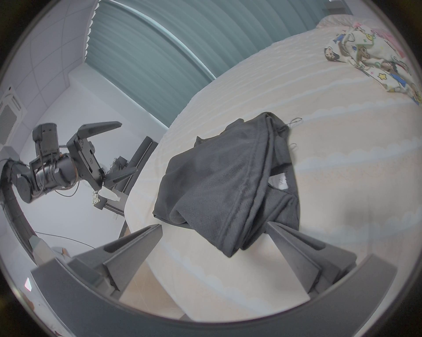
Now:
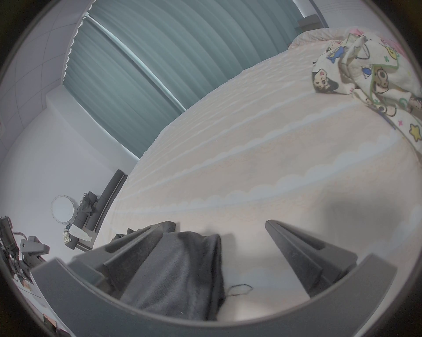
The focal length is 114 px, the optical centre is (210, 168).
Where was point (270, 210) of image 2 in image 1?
[300, 100]
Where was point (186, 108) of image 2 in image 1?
[217, 76]
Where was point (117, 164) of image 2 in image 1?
[146, 131]
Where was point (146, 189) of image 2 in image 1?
[198, 126]
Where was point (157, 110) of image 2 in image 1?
[188, 79]
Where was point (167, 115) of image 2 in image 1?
[197, 85]
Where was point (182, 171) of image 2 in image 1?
[237, 104]
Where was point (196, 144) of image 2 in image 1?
[244, 90]
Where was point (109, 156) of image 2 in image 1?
[138, 125]
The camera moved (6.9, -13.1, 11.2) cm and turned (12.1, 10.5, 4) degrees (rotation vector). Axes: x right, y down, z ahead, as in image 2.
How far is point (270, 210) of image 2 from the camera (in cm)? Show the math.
Same point in image 1: (300, 100)
Lens distortion: too large to triangulate
Estimated depth ≈ 8.9 cm
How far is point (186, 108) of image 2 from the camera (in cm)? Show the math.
Same point in image 1: (217, 76)
Lens distortion: too large to triangulate
Estimated depth ≈ 135.7 cm
